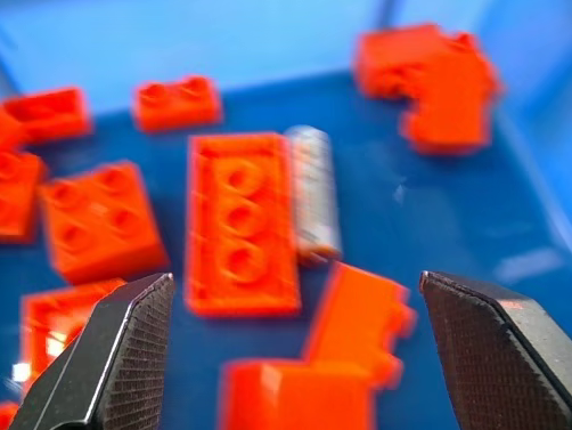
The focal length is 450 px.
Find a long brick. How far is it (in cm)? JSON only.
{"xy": [239, 224], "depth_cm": 14.9}
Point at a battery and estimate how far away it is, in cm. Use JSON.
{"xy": [313, 191], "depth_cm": 15.5}
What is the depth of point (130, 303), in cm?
7.9
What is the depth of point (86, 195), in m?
0.151
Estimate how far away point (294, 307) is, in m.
0.138
